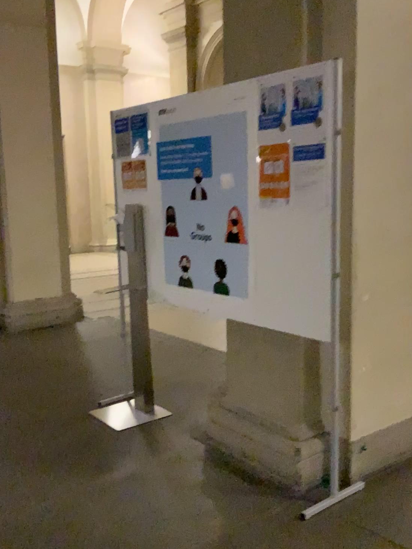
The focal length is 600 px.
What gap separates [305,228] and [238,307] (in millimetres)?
627

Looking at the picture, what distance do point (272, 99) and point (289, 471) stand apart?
1.75m

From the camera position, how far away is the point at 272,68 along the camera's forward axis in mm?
2847

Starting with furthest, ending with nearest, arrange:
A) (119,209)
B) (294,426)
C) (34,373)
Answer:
(34,373) > (119,209) > (294,426)

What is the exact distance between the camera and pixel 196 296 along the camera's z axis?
132 inches

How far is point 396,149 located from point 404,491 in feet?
5.27

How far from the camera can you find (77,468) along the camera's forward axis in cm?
308

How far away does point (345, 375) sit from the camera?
9.36 feet

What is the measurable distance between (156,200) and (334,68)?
137cm

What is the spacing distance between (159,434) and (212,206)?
4.53 ft

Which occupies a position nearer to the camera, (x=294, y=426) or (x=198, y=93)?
(x=294, y=426)

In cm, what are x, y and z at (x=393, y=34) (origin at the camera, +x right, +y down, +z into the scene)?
(87, -111, 278)

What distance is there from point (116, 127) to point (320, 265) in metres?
1.77

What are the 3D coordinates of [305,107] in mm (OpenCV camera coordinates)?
(435, -727, 2610)

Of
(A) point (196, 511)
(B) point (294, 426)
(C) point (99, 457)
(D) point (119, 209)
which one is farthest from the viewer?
(D) point (119, 209)

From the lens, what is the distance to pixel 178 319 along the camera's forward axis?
15.9ft

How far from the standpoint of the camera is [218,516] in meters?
2.62

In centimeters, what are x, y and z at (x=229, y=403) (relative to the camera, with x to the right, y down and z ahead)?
(13, 71, 327)

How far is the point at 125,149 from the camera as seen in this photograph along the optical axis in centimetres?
373

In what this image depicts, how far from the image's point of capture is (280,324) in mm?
2874

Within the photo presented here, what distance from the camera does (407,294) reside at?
296 centimetres

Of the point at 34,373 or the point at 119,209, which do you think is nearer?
the point at 119,209
